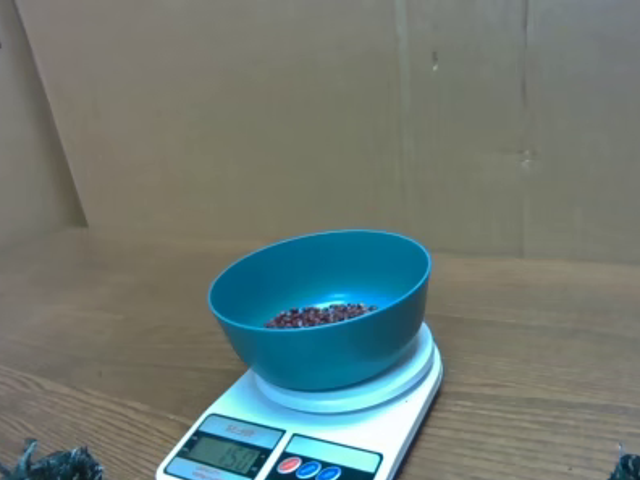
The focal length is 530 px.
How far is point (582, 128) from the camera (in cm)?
54.1
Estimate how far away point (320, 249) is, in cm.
46.8
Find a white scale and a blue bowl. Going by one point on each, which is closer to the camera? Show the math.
White scale: pixel (286, 459), depth: about 34.0 cm
Blue bowl: pixel (366, 267), depth: about 46.2 cm
Comparison: 34.0 < 46.2
Answer: white scale
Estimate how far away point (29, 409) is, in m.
0.464
